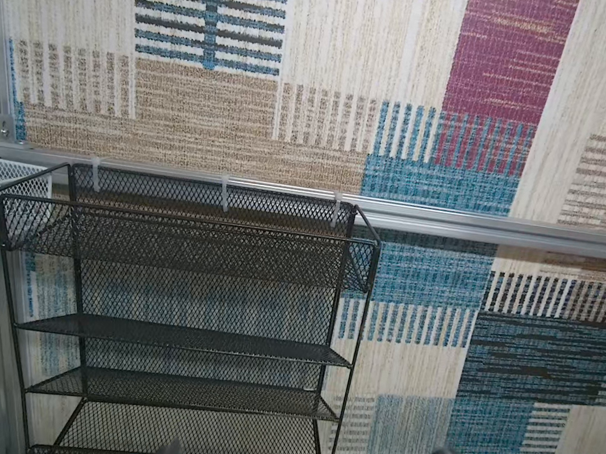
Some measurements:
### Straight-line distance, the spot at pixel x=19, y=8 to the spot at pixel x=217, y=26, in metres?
Roughly 0.201 m in a straight line.

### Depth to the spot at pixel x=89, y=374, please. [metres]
The camera is 0.489 m from the spot at pixel x=89, y=374.

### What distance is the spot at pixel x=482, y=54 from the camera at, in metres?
Roughly 0.461 m from the viewpoint.

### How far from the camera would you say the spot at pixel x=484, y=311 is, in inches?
That's 22.2 in.

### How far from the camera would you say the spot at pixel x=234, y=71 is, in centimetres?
Roughly 44.5 cm from the viewpoint.

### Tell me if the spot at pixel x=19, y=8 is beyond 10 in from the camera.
yes

